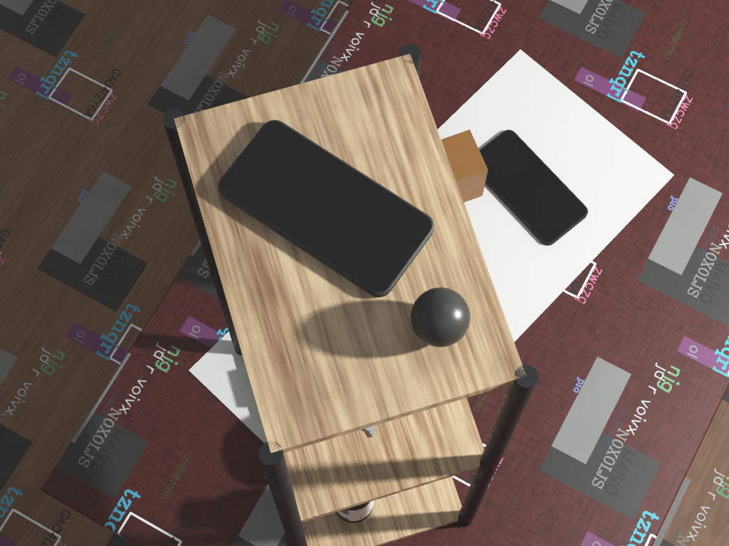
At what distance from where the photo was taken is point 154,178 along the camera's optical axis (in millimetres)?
2587

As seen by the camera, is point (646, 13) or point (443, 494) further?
point (646, 13)

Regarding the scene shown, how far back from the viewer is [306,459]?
1274 mm

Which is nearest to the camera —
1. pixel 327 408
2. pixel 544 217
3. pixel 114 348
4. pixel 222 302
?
pixel 327 408

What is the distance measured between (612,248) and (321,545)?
51.1 cm

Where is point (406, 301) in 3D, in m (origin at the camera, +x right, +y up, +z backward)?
(0.031, -0.021, -1.002)

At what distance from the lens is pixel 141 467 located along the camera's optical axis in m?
1.596

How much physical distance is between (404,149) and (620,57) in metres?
0.816

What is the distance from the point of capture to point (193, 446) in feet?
5.263

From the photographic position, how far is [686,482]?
2394mm

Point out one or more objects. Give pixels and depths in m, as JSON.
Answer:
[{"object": "phone", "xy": [531, 188], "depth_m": 1.704}]

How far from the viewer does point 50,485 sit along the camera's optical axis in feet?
5.211

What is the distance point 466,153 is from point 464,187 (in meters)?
0.043

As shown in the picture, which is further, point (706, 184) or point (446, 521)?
point (706, 184)

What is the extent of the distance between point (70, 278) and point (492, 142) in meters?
1.075

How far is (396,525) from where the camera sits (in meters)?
1.560

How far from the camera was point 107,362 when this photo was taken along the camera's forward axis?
2.465 meters

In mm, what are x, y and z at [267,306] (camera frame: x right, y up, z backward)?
(-71, -24, -1000)
